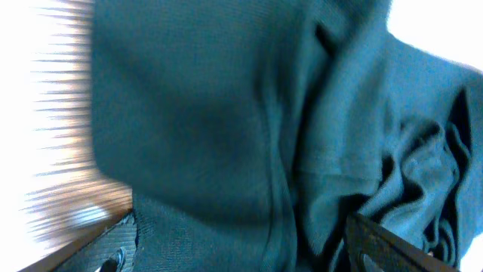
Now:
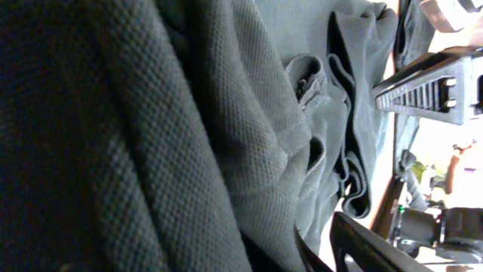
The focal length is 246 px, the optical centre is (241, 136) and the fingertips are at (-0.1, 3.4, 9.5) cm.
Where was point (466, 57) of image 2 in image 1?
out of view
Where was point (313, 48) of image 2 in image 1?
[436, 114]
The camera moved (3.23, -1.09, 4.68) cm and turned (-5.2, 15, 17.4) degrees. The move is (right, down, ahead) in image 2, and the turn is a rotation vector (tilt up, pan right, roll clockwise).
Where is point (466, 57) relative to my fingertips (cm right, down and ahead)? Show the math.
In image 1: out of view, so can't triangulate
Estimated depth ≈ 21.2 cm
Right of the camera ≈ 19.7 cm
Down from the camera ≈ -7.0 cm
From the fingertips = (right, down, depth) − fingertips = (19.7, -7.0, 21.2) − (-0.1, 3.4, 9.5) = (19.8, -10.4, 11.7) cm
Between the fingers? no
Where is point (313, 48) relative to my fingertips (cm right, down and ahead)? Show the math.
In image 1: (436, 114)
Lens distortion: small, but there's too little parallax to triangulate reliably
Estimated depth ≈ 18.8 cm
Right of the camera = (x − centre x) × depth / focal length = (313 − 241) × 18.8 / 246 = 5.5 cm
Down from the camera = (y − centre y) × depth / focal length = (48 − 136) × 18.8 / 246 = -6.7 cm
From the fingertips = (right, down, depth) − fingertips = (5.5, -6.7, 18.8) − (-0.1, 3.4, 9.5) = (5.6, -10.1, 9.3) cm
Between the fingers? no
